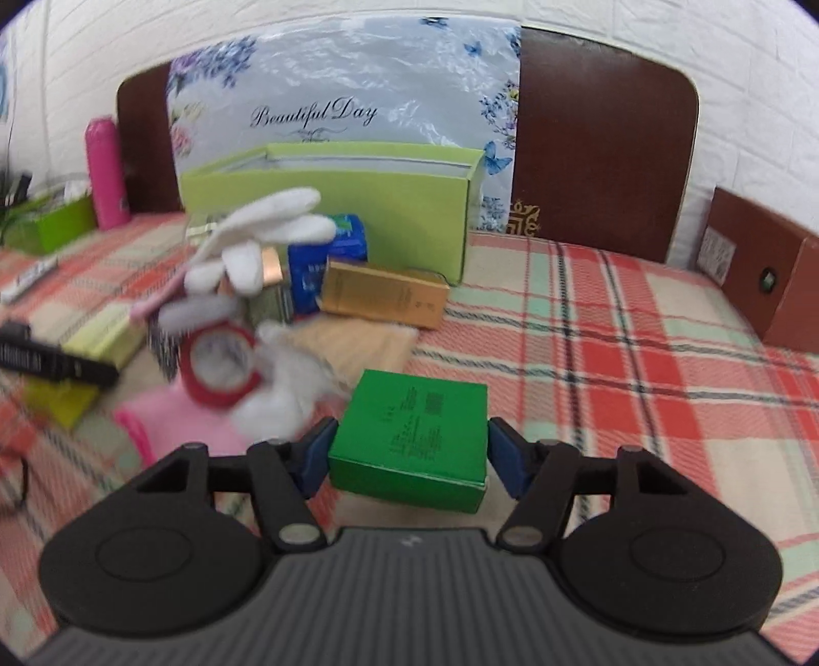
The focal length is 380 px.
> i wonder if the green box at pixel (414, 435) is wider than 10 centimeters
no
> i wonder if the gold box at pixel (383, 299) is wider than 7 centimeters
no
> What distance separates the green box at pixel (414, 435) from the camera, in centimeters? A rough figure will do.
13
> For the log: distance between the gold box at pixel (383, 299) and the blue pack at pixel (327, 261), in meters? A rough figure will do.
0.04
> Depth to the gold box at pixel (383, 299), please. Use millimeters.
241
